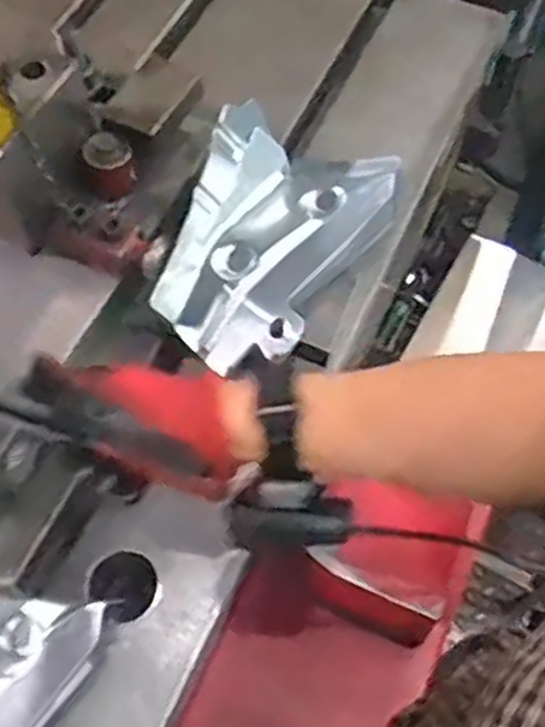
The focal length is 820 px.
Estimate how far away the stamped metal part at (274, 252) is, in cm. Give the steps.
Edge pixels: (307, 158), (224, 374)
Actual span: about 18.6 cm
Apparent span = sqrt((307 - 224)^2 + (374 - 158)^2) = 231 px
Distance from the camera = focal length * actual span / apparent span = 820 * 18.6 / 231 = 66.0 cm
